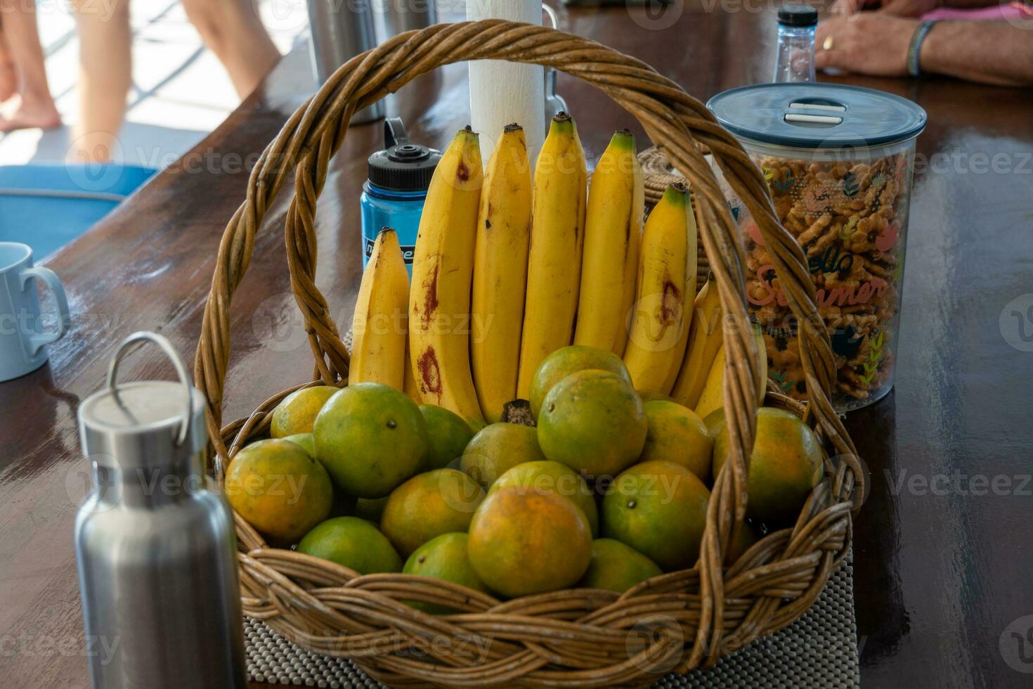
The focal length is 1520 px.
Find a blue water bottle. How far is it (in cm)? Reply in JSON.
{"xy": [397, 189], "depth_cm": 117.0}
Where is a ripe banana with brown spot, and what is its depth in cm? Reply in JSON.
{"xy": [446, 281], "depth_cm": 102.5}
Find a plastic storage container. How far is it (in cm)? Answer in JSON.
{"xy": [832, 220], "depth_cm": 104.7}
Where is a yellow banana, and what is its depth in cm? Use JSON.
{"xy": [501, 273], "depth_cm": 102.1}
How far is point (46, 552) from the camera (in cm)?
99.8
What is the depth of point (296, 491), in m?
0.864
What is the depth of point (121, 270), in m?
1.390
